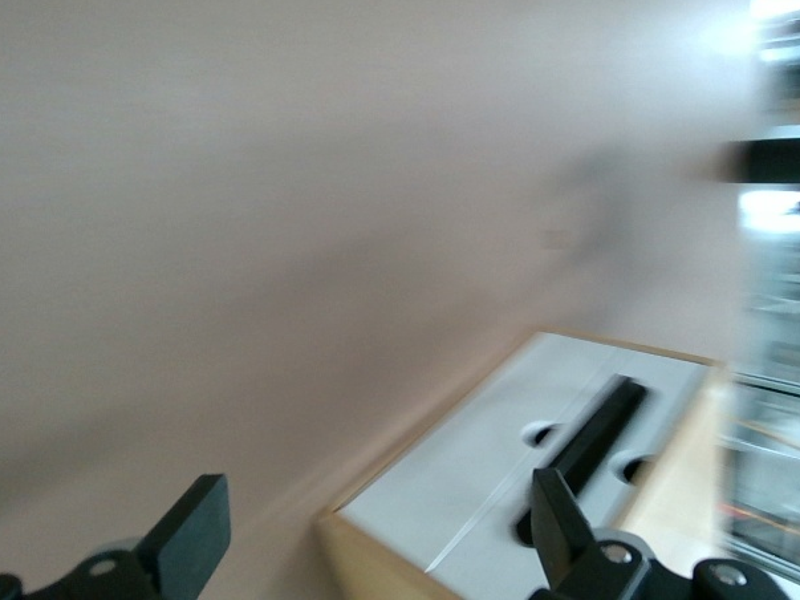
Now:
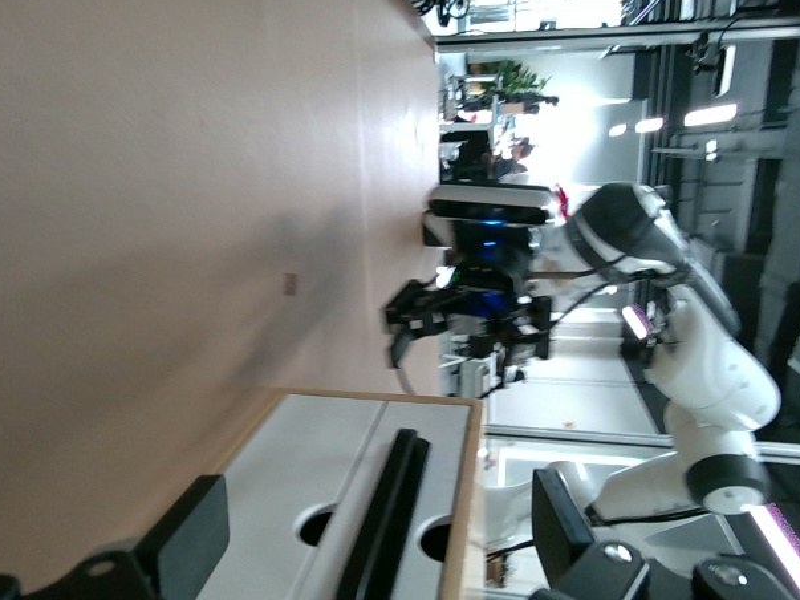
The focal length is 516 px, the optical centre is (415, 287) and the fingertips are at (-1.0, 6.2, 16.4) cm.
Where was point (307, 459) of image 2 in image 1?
[545, 385]
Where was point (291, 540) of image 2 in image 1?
[517, 441]
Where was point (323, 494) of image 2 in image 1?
[549, 414]
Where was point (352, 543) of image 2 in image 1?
[557, 454]
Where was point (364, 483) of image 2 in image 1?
[583, 413]
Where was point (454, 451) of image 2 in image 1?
[669, 403]
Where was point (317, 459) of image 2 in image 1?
[553, 386]
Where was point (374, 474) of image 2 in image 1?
[593, 407]
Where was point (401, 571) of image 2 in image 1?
[591, 483]
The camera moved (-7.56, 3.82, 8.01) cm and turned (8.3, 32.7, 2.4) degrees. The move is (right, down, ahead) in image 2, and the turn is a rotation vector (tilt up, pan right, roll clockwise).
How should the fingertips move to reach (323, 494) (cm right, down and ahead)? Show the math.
Same point in image 1: (549, 414)
Lens distortion: small
Corrected for the turn = (549, 414) rotated by (-8.3, -32.7, -2.4) degrees = (252, 502)
Disparity in x = 252 − 323 = -71 px
Pixels from centre = 252 − 415 = -163 px
Depth = (focal length × move right − pixels from centre × move ahead) / disparity = (516 × (-7.56) − (-163) × 8.01) / (-71) = (-3900.96 − (-1305.63)) / (-71) = -2595.33 / (-71) = 36.6 cm
Right of the camera ≈ -6.6 cm
Down from the camera ≈ 14.8 cm
Offset = (right, down, depth) − fingertips = (-6.6, 14.8, 36.6) − (-1.0, 6.2, 16.4) = (-5.6, 8.6, 20.2) cm
Between the fingers? no
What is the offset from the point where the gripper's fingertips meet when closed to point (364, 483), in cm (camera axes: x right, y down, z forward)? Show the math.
Same point in image 1: (583, 413)
Lens distortion: small
Corrected for the turn = (583, 413) rotated by (-8.3, -32.7, -2.4) degrees = (287, 493)
Disparity in x = 287 − 364 = -77 px
Pixels from centre = 287 − 415 = -128 px
Depth = (focal length × move right − pixels from centre × move ahead) / disparity = (516 × (-7.56) − (-128) × 8.01) / (-77) = (-3900.96 − (-1025.28)) / (-77) = -2875.68 / (-77) = 37.3 cm
Right of the camera = (x − centre x) × depth / focal length = (364 − 415) × 37.3 / 516 = -3.7 cm
Down from the camera = (y − centre y) × depth / focal length = (483 − 287) × 37.3 / 516 = 14.2 cm
Offset = (right, down, depth) − fingertips = (-3.7, 14.2, 37.3) − (-1.0, 6.2, 16.4) = (-2.7, 8.0, 20.9) cm
Between the fingers? no
